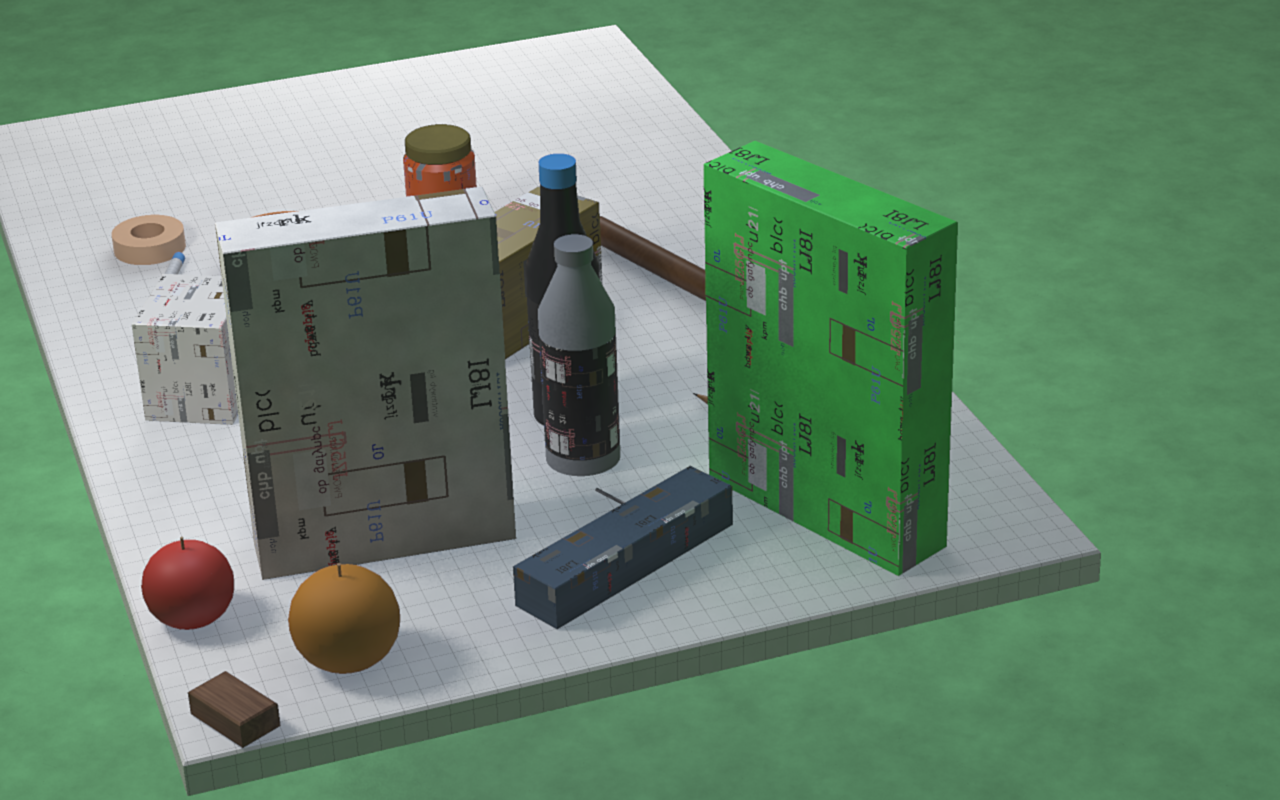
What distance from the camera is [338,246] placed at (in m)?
1.917

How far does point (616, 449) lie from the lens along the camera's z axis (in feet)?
7.094

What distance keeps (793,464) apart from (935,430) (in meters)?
0.129

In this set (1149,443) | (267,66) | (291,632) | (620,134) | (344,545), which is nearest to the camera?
(291,632)

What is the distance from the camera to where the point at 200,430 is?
2.234m

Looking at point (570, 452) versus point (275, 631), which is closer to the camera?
point (275, 631)

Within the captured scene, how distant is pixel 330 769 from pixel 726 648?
97.2 centimetres

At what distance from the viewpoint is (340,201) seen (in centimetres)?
260.0

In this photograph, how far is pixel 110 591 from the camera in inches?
123.13

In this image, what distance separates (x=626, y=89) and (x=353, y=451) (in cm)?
90.8

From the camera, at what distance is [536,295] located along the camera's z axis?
7.093ft

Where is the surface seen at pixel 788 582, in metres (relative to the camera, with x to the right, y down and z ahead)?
(0.112, 0.137, 2.017)

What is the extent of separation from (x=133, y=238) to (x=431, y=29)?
6.960 feet

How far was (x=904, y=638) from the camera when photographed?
3.001 metres

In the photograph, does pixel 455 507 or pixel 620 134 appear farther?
pixel 620 134

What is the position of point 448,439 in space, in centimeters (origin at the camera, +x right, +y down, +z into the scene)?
(-14.4, 3.0, 201.8)

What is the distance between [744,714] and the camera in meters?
2.889
